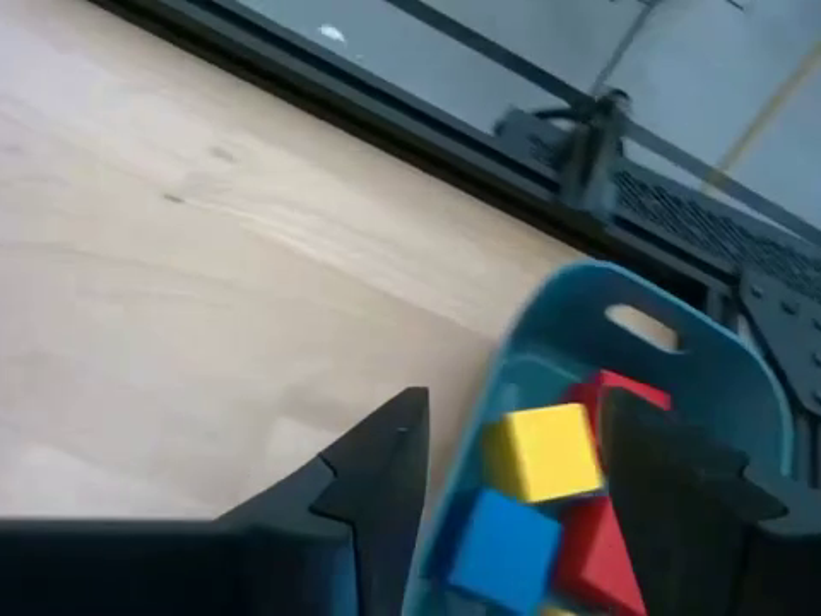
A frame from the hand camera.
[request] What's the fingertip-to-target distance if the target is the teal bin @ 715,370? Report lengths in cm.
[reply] 13.1 centimeters
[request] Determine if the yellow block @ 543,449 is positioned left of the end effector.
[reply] no
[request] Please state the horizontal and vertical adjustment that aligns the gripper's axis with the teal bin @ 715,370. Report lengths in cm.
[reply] 8.5 centimeters to the right, then 3.9 centimeters down
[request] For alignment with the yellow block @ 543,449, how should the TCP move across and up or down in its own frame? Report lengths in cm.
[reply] 1.6 centimeters to the right, then 5.4 centimeters down
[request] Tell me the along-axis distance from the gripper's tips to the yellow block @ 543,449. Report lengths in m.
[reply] 0.063 meters
